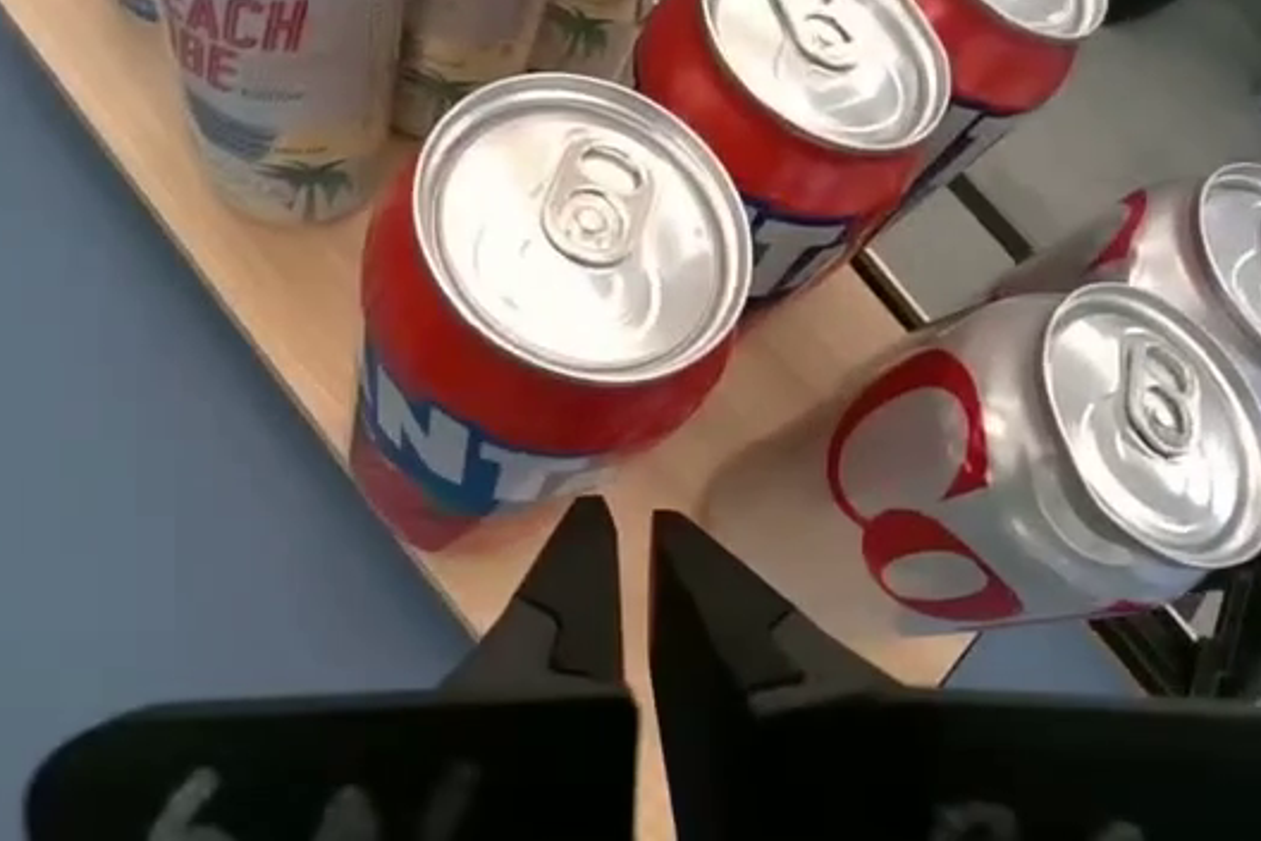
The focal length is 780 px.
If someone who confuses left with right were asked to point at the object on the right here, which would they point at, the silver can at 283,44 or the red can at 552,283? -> the silver can
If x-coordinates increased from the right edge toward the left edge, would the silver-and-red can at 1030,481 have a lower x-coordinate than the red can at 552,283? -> yes
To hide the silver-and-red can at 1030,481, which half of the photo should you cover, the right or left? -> right
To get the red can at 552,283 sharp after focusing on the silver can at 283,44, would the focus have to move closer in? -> yes
